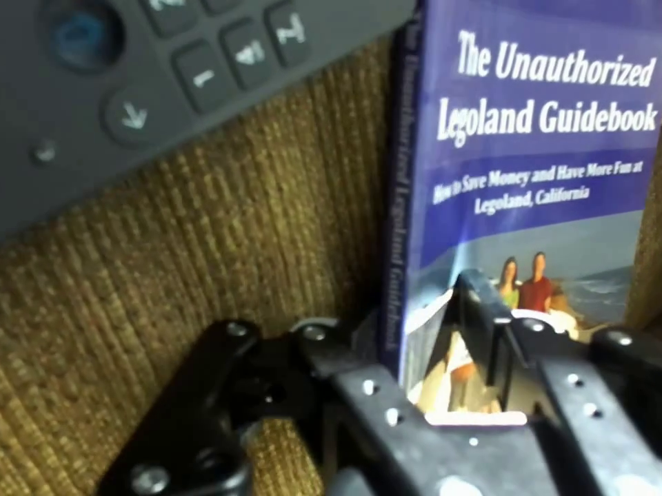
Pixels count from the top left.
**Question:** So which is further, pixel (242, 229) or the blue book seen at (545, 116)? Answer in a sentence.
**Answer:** Of pixel (242, 229) and the blue book seen at (545, 116), the one sitting further away is the blue book seen at (545, 116).

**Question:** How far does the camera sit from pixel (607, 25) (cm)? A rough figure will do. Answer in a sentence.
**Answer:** The distance from the camera to pixel (607, 25) is 18 centimetres.

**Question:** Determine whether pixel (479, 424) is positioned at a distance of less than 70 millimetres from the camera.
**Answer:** no

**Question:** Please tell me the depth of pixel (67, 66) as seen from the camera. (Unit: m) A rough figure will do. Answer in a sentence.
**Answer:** Pixel (67, 66) is at a depth of 0.08 metres.

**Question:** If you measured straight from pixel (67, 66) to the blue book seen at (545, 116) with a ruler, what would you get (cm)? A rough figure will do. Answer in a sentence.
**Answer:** The 3D distance between pixel (67, 66) and the blue book seen at (545, 116) comes to 16 centimetres.

